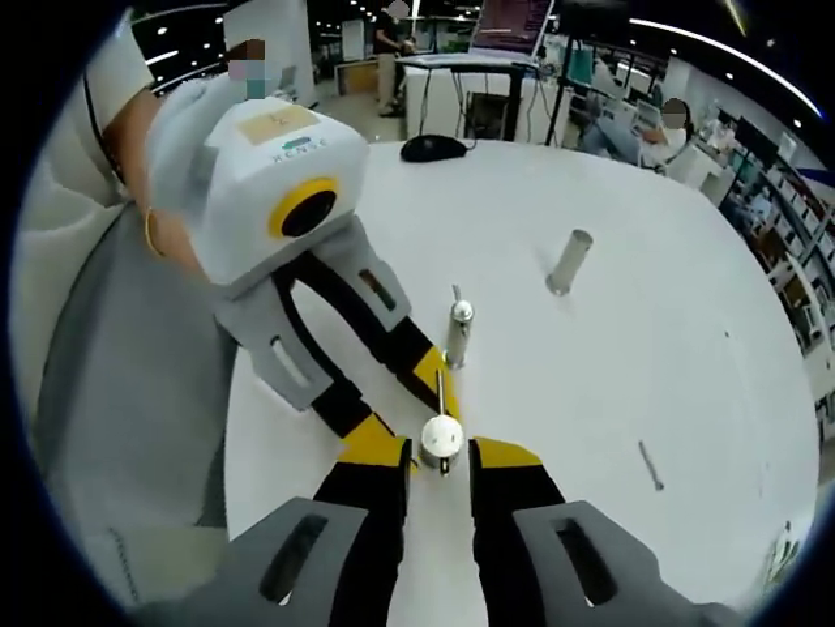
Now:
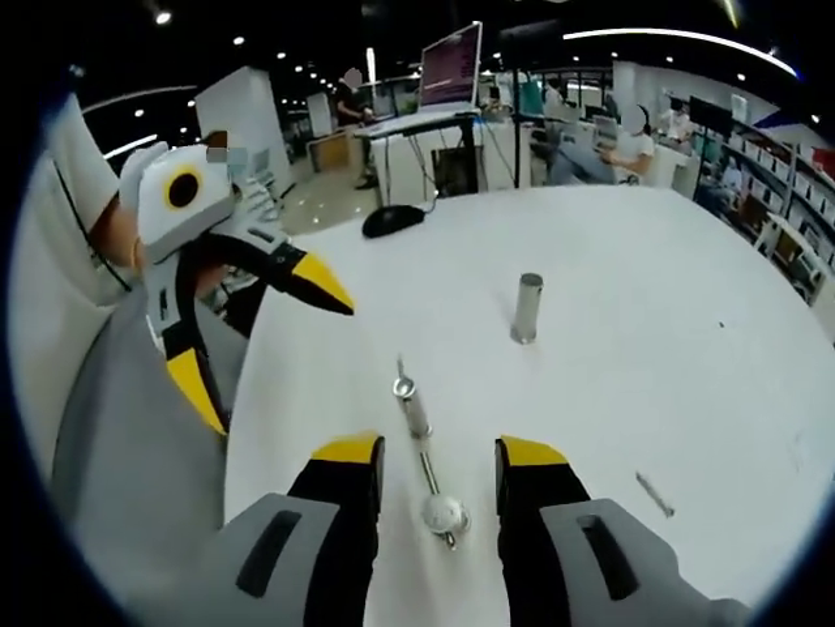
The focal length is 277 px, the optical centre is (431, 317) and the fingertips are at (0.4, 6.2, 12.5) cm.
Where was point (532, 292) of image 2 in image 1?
[580, 248]
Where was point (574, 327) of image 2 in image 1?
[603, 292]
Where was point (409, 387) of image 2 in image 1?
[467, 313]
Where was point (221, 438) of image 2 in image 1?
[229, 346]
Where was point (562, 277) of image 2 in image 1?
[601, 242]
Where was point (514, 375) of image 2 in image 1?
[545, 322]
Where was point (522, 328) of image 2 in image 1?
[558, 280]
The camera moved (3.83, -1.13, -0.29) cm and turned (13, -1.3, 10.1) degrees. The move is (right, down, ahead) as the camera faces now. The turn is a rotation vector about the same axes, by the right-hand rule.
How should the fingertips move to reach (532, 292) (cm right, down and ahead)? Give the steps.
In image 1: (580, 248)
Lens distortion: too large to triangulate
Depth by eye ≈ 20.9 cm
Right of the camera ≈ 8.0 cm
Down from the camera ≈ -2.0 cm
Offset = (right, down, depth) - fingertips = (8.0, -2.0, 20.9) - (0.4, 6.2, 12.5) = (7.6, -8.2, 8.4) cm
Between the fingers? no
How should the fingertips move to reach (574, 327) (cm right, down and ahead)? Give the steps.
In image 1: (603, 292)
Lens distortion: too large to triangulate
Depth by eye ≈ 25.2 cm
Right of the camera ≈ 14.3 cm
Down from the camera ≈ 1.0 cm
Offset = (right, down, depth) - fingertips = (14.3, 1.0, 25.2) - (0.4, 6.2, 12.5) = (13.9, -5.2, 12.7) cm
Between the fingers? no
